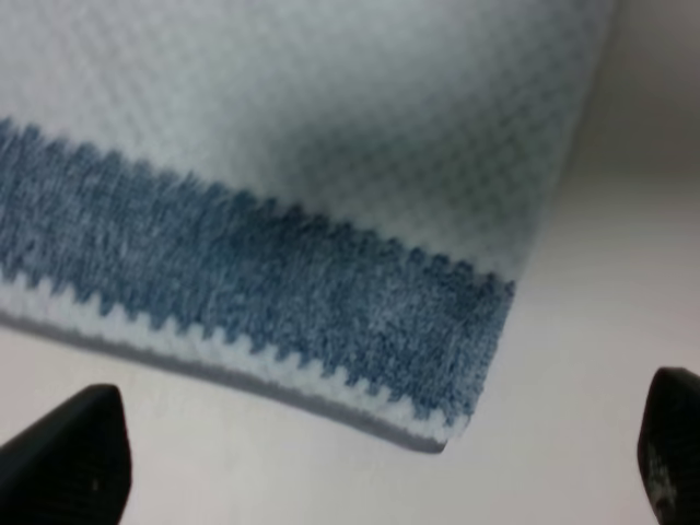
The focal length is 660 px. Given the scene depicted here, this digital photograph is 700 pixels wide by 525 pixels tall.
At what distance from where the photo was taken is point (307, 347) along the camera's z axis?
0.700ft

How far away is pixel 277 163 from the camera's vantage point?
20.8 centimetres

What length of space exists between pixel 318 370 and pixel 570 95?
0.382 feet

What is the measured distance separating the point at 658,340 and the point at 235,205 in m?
0.144

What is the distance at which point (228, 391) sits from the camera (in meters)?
0.220

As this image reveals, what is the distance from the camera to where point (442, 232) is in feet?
0.688

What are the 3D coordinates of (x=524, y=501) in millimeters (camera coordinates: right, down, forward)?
(59, 82, 227)

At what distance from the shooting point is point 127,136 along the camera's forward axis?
208 mm

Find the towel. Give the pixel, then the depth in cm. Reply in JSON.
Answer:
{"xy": [307, 197], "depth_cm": 20.8}

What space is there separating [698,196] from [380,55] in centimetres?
11.0

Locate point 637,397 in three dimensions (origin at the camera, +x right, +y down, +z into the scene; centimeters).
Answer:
(9.5, 4.6, 22.2)

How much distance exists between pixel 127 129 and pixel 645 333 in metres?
0.178

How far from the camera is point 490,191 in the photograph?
0.208 m

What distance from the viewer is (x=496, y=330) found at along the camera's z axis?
0.207m

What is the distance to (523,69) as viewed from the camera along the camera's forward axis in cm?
20.6
